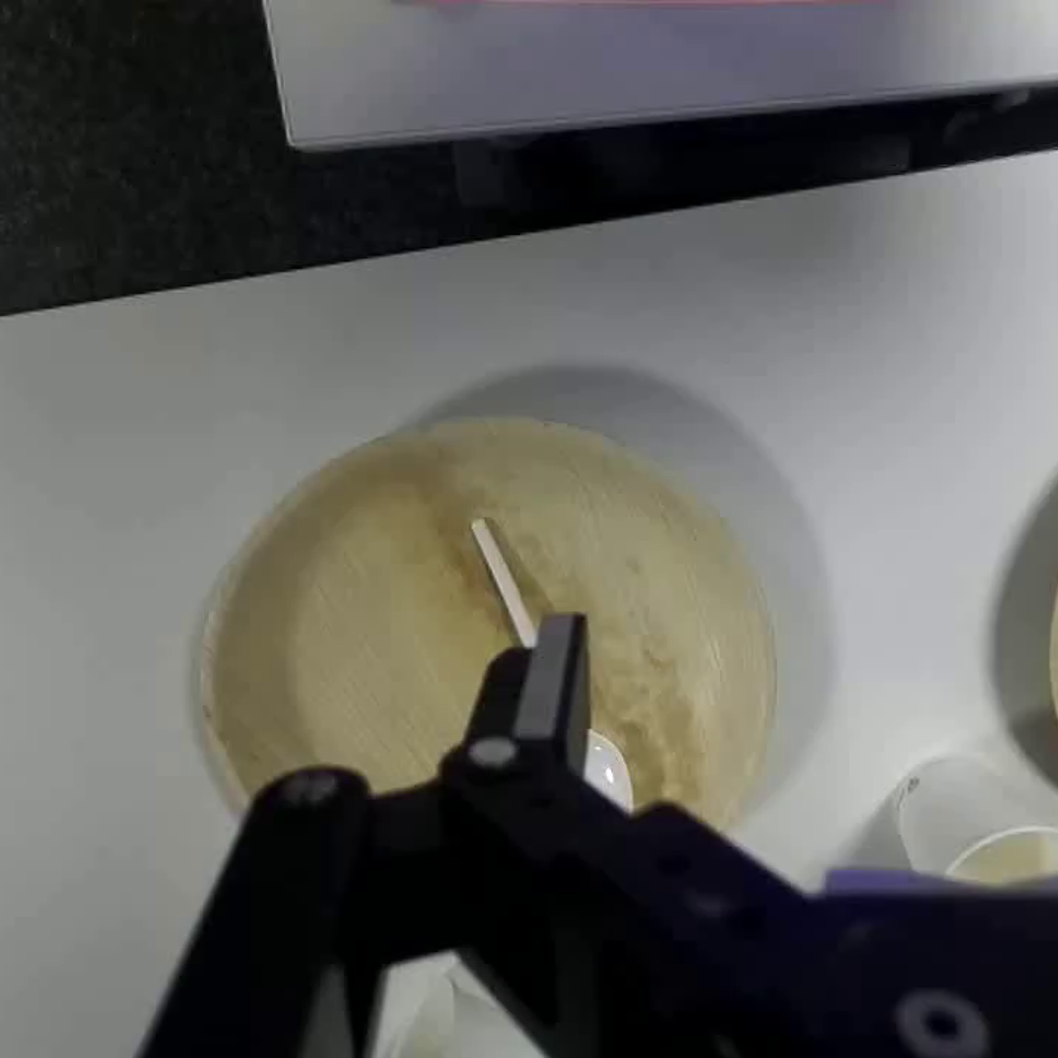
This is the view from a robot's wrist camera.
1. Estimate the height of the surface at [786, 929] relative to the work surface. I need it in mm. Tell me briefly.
Its height is 372 millimeters.
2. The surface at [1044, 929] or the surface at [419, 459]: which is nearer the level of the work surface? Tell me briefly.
It's the surface at [419, 459].
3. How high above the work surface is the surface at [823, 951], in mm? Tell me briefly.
It's 375 millimeters up.
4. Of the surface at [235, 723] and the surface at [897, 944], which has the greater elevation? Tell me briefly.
The surface at [897, 944] is higher.
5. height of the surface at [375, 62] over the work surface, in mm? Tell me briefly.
Its height is 0 millimeters.
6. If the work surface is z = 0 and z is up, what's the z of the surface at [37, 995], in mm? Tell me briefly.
Its height is 0 millimeters.
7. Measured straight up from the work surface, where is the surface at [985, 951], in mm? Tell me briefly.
Its height is 376 millimeters.
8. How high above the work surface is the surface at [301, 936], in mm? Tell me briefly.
It's 366 millimeters up.
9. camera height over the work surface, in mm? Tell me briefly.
The camera is at 442 millimeters.
